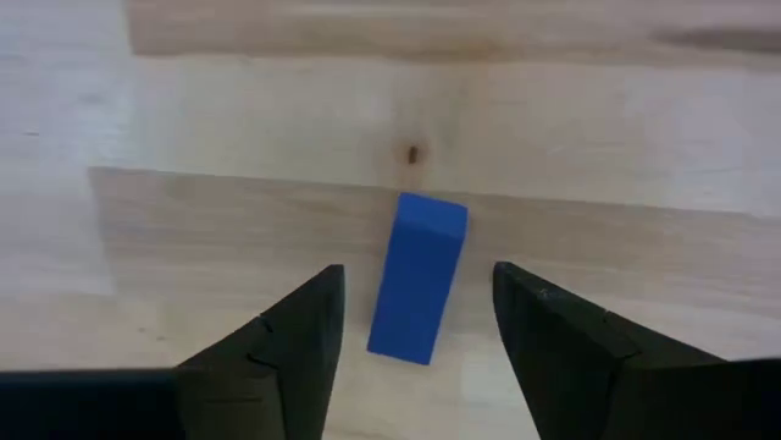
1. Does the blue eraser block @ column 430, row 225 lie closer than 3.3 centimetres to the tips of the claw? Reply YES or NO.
YES
